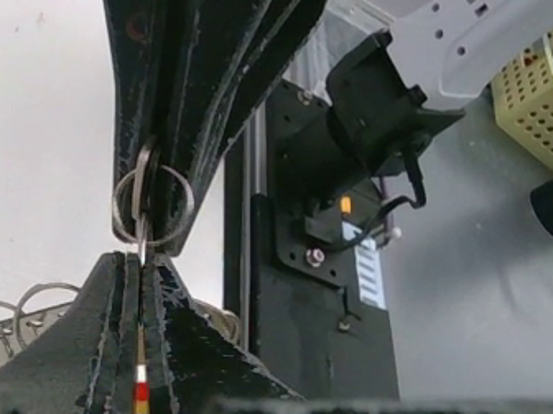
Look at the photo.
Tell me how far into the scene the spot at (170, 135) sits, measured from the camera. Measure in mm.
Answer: 149
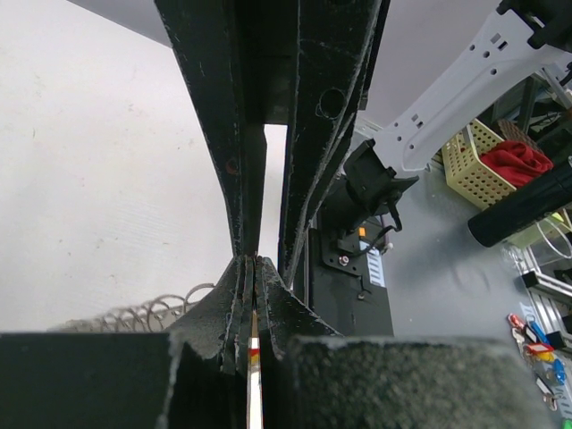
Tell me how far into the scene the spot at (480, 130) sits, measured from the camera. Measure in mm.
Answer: 963
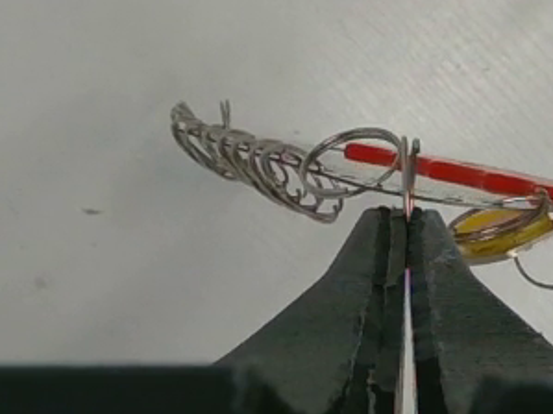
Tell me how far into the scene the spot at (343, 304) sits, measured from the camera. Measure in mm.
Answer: 98
